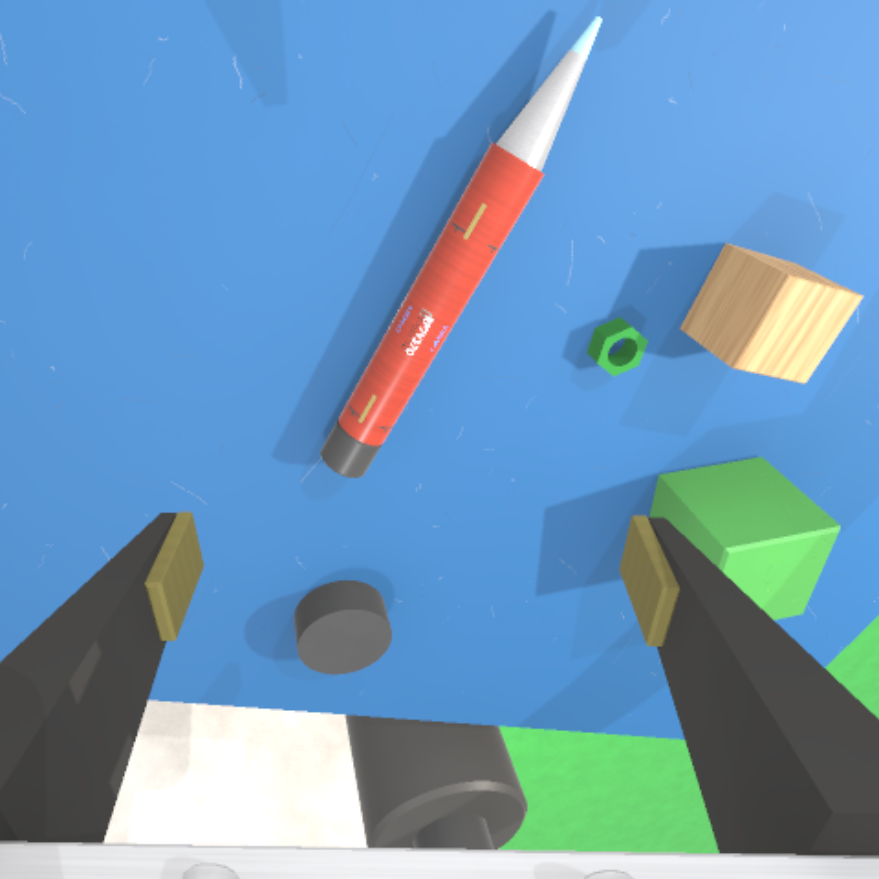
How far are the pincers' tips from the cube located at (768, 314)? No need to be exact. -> About 152 mm.
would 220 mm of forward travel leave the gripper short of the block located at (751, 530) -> No.
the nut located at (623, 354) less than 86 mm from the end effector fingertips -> No.
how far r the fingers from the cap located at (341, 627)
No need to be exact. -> About 162 mm.
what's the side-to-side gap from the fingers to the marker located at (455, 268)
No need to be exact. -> Right by 12 mm.
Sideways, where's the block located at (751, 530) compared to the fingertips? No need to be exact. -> Right by 124 mm.
